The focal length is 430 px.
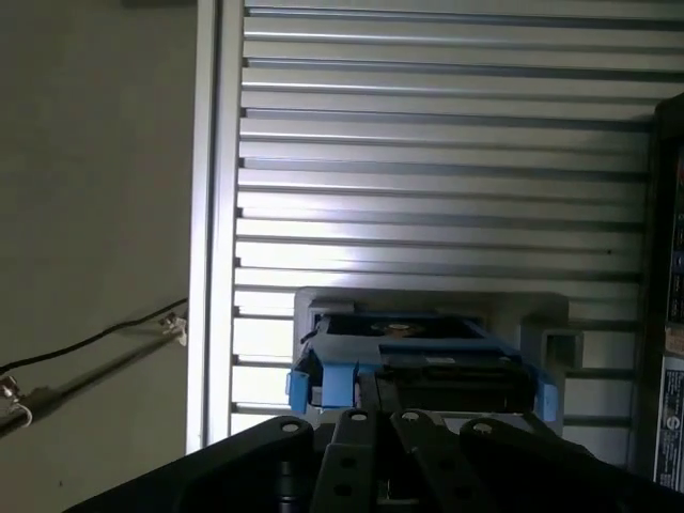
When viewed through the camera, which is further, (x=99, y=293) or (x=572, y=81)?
(x=99, y=293)

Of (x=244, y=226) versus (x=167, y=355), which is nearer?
(x=244, y=226)

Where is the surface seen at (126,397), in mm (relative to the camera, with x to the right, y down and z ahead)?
(-587, 368, 1146)

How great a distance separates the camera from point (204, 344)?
13.52 inches

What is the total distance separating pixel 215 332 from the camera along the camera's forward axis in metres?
0.344

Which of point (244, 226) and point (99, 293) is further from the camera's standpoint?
point (99, 293)

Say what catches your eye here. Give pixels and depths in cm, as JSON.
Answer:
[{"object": "disk", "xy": [417, 342], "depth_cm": 22.6}]

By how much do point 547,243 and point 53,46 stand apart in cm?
133.1

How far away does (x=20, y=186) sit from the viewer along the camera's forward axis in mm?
1126

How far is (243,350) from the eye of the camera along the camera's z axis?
0.343 meters

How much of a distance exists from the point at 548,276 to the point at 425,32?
0.718 feet

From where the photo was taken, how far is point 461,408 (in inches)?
7.25

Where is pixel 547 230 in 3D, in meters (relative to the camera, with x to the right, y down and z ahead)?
(0.165, -0.026, 0.337)

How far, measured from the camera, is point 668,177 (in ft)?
1.044

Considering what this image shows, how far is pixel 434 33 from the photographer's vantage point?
13.25 inches

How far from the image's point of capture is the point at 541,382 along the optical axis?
0.586 feet

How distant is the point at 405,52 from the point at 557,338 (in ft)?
0.819

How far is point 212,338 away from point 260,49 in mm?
238
